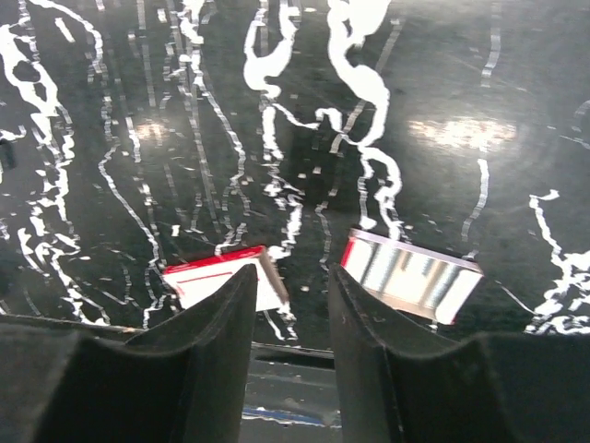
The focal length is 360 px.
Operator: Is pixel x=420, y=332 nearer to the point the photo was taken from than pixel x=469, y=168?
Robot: yes
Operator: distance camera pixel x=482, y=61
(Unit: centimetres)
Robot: approximately 14.8cm
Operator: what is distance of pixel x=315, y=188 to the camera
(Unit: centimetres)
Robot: approximately 19.0cm
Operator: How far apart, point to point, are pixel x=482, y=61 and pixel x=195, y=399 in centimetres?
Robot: approximately 16.1cm
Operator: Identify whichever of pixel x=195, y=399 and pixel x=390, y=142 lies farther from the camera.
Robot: pixel x=390, y=142
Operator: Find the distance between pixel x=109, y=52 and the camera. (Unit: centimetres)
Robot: approximately 17.4cm
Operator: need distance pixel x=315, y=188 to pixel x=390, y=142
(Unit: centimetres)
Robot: approximately 4.4cm
